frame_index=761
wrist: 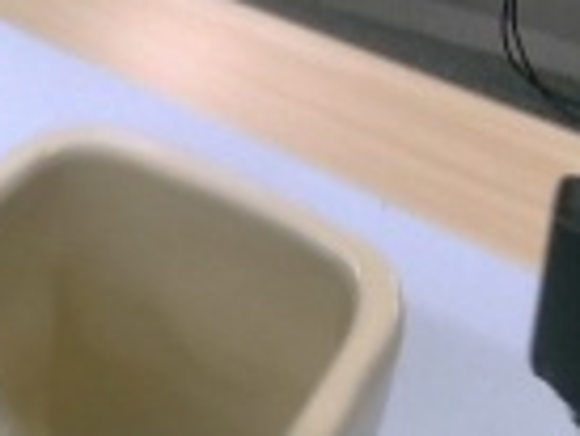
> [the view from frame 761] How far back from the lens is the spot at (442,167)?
About 0.377 m.
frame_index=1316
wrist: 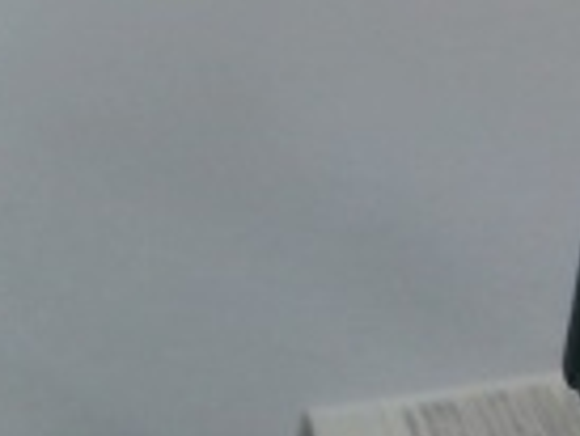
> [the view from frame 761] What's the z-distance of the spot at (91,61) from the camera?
About 0.402 m.
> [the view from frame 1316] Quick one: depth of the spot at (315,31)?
About 0.238 m.
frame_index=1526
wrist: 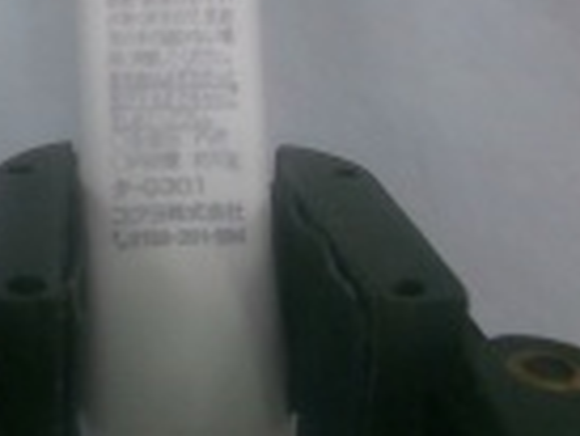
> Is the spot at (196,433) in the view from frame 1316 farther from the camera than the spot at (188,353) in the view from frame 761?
No.
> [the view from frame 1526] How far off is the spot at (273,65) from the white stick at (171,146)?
About 0.053 m.
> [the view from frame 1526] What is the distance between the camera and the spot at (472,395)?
About 0.071 m.
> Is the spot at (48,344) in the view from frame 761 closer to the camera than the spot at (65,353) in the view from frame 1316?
No.
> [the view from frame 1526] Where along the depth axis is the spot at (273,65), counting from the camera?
About 0.134 m.
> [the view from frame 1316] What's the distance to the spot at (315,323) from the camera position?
About 0.185 m.
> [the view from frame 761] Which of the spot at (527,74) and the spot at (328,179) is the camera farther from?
The spot at (527,74).
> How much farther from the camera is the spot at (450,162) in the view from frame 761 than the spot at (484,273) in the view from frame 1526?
0.240 m.
